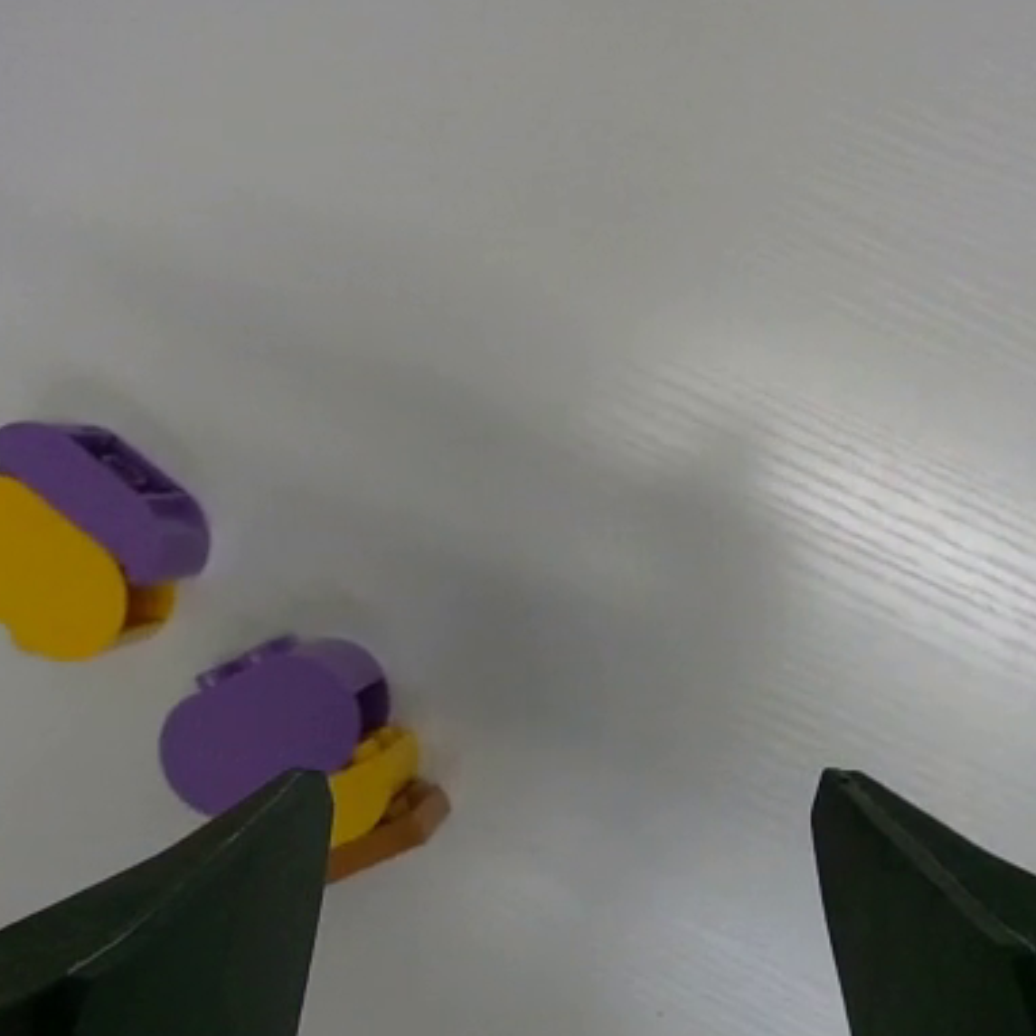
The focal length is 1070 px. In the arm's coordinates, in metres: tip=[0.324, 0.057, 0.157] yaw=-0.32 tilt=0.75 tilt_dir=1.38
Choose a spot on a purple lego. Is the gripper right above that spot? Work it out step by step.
Purple lego: at (96, 481)
Where the gripper would land: (645, 641)
Error right in the image ≈ -0.151 m
Error up in the image ≈ 0.049 m
Image right, in the arm's axes = (cos(yaw), sin(yaw)) = (cos(-0.32), sin(-0.32)) = (0.949, -0.315)
Image up, in the arm's axes = (-sin(yaw), cos(yaw)) = (0.315, 0.949)
Move = error right × image right + error up × image up = -0.151 × (0.949, -0.315) + 0.049 × (0.315, 0.949) = (-0.128, 0.094) m
New position = tip + move = (0.324, 0.057) + (-0.128, 0.094) = (0.196, 0.151) m
Length of the move = √((-0.128)² + 0.094²) = 0.159 m
Lined up (within 0.02 m)? 0.159 ≥ 0.02, so no
